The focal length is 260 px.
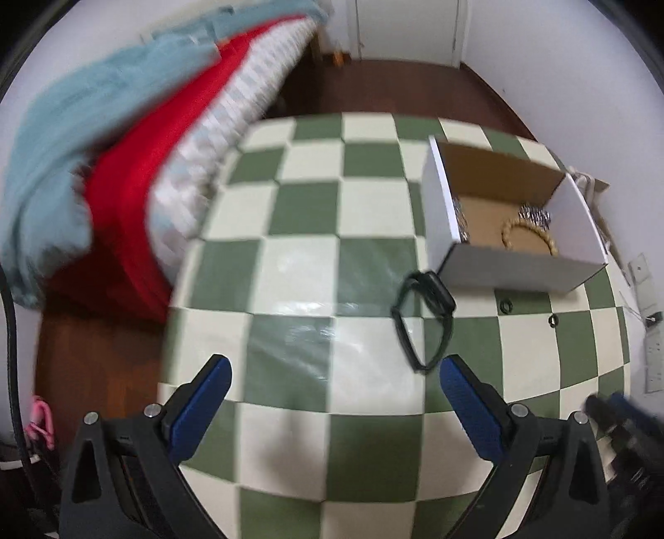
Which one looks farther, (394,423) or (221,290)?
(221,290)

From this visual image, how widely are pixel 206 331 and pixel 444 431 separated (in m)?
0.229

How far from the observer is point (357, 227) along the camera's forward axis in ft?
0.818

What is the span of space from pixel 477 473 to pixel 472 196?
28.9 cm

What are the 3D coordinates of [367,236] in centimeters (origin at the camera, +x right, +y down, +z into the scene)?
(3.2, -4.4, 24.5)

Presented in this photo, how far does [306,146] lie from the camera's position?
31.3 cm

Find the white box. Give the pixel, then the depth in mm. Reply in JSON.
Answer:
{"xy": [515, 265], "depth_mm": 165}

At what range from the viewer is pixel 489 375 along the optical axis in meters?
0.180

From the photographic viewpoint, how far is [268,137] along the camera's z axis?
33.3 centimetres

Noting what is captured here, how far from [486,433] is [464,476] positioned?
153 mm

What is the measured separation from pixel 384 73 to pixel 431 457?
6.659 ft

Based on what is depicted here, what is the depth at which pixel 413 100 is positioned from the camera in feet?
3.717

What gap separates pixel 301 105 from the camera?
1170mm

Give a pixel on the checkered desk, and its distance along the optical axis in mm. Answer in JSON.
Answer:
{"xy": [299, 265], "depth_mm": 237}

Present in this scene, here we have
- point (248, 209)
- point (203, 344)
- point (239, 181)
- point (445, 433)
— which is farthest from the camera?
point (239, 181)

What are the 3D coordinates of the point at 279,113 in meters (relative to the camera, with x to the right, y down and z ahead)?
(-0.301, -0.920, 1.147)

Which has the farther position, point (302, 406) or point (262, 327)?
point (262, 327)

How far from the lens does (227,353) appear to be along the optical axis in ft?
0.682

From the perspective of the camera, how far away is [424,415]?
0.174m
